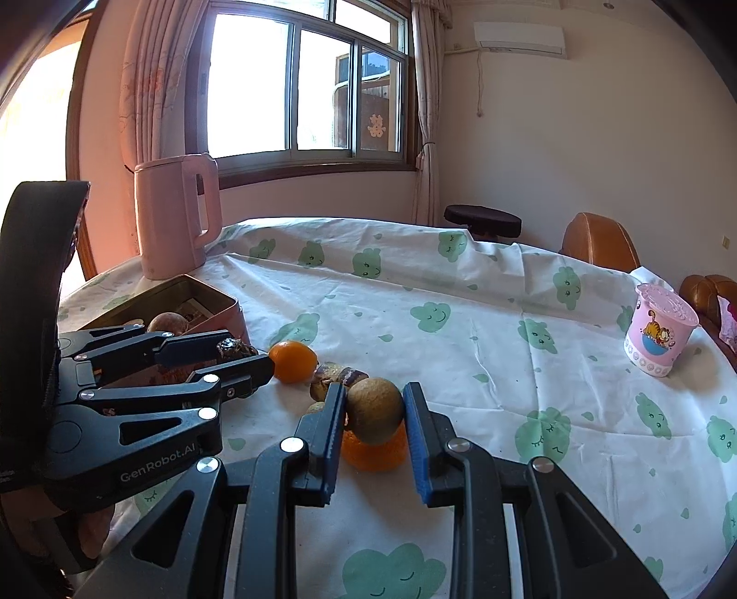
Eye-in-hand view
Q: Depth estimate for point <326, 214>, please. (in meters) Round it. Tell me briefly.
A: Point <326, 214> sits 1.60 meters from the camera.
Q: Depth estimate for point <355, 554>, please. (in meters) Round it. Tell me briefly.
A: Point <355, 554> sits 0.11 meters from the camera.
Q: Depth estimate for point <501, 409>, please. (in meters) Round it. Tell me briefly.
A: Point <501, 409> sits 0.19 meters from the camera.
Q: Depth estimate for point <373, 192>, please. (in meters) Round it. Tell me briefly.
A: Point <373, 192> sits 1.85 meters from the camera.
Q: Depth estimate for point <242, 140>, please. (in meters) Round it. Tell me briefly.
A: Point <242, 140> sits 1.09 meters from the camera.
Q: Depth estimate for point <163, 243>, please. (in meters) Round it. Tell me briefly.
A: Point <163, 243> sits 0.38 meters from the camera.
